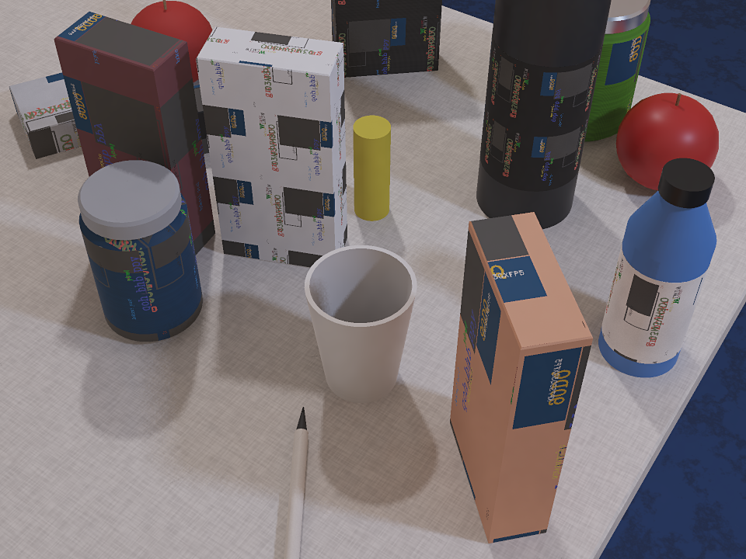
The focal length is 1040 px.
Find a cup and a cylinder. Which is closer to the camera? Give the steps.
Cup: at (360, 299), depth ≈ 68.5 cm
Cylinder: at (371, 167), depth ≈ 76.5 cm
Comparison: 68.5 < 76.5
Closer to the camera: cup
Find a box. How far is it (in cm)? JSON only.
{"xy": [137, 105], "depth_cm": 67.7}
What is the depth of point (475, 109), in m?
0.903
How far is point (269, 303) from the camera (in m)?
0.745
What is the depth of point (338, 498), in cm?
63.4
